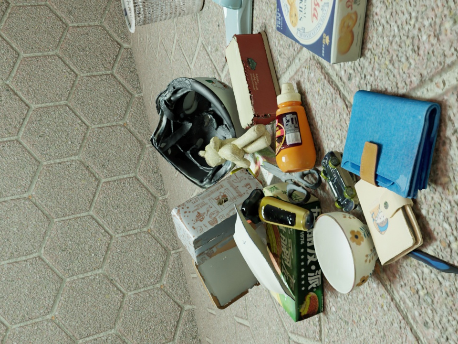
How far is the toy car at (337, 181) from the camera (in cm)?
63.1
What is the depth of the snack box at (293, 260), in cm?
82.1
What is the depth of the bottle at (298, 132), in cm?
72.7
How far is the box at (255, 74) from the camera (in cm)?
83.7
